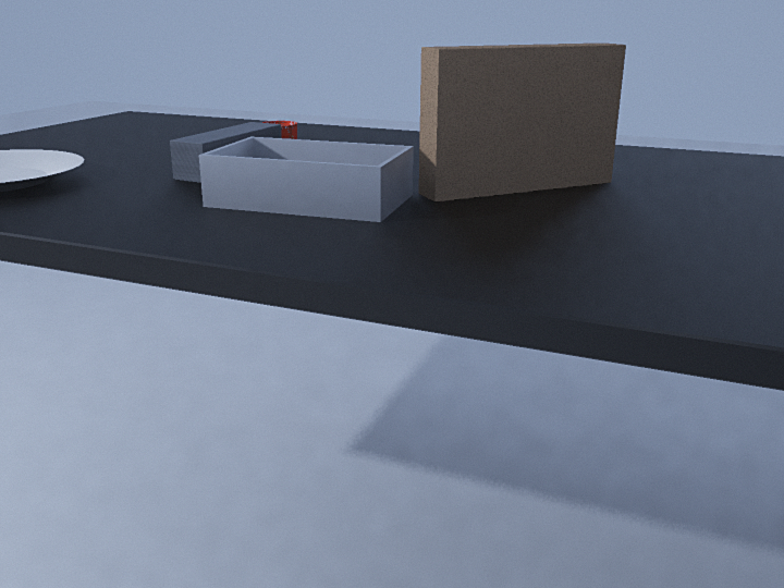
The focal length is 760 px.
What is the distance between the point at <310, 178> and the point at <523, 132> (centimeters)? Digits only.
25.2
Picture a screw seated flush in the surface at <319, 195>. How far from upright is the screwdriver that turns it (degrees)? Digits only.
90
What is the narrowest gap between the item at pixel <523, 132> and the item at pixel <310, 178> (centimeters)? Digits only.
0.8
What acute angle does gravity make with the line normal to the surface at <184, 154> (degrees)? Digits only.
90
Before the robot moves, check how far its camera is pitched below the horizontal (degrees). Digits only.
21
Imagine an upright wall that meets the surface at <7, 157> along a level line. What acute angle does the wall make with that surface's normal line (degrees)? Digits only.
19
